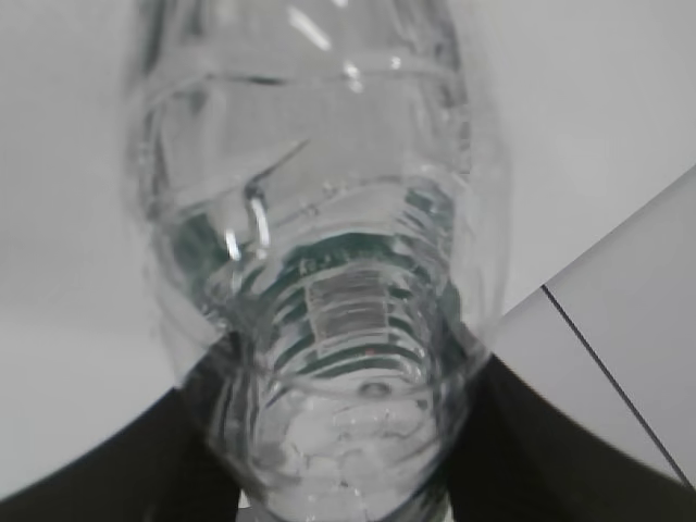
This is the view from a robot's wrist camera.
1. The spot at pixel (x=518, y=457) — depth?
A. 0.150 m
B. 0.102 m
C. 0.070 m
C
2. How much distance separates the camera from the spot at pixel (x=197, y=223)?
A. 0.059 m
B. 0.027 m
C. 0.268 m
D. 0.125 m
C
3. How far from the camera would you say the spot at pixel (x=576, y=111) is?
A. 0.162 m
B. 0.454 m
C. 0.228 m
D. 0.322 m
D
